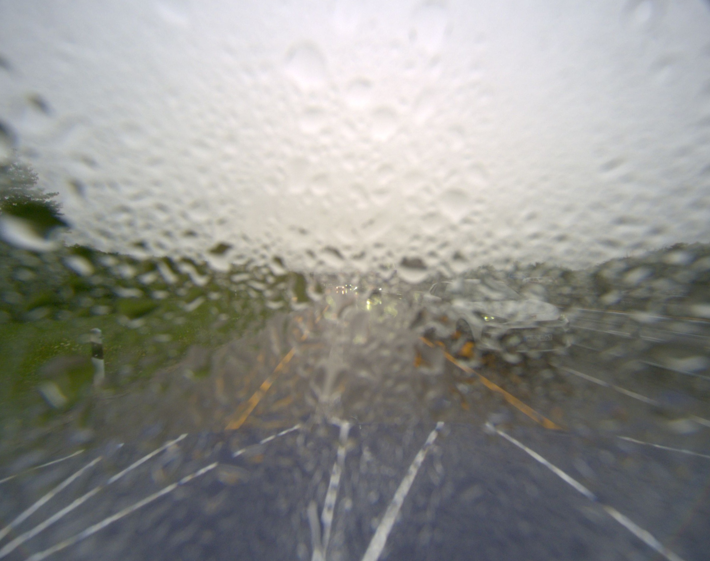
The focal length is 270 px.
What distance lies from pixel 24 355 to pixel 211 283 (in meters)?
41.9

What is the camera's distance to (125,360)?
682cm

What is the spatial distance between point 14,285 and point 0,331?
3.07 metres

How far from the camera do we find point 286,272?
7924 centimetres

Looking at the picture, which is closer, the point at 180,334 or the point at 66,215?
the point at 180,334

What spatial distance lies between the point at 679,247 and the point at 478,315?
4869 cm

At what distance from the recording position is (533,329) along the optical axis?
6.19 metres

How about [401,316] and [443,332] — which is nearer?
[443,332]

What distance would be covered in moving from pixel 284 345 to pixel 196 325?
7070mm

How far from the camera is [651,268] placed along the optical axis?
38.6 meters

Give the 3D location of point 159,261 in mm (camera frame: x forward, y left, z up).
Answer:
(44450, 32349, 3153)

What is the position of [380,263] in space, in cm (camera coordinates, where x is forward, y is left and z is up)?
(5493, -501, 335)

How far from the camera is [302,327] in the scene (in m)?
10.9

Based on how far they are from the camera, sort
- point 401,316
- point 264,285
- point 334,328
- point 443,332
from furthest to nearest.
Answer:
1. point 264,285
2. point 401,316
3. point 334,328
4. point 443,332

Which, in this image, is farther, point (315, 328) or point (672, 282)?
point (672, 282)

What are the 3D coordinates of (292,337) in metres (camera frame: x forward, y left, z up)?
(8.88, 2.07, -1.87)

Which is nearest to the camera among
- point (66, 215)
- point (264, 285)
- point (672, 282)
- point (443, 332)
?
point (443, 332)

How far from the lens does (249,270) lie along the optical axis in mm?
60307

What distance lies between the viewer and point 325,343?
7695 millimetres

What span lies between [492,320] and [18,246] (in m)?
22.9

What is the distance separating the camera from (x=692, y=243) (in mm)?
36267

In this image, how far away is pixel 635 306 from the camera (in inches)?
494

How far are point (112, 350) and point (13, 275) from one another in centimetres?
1074
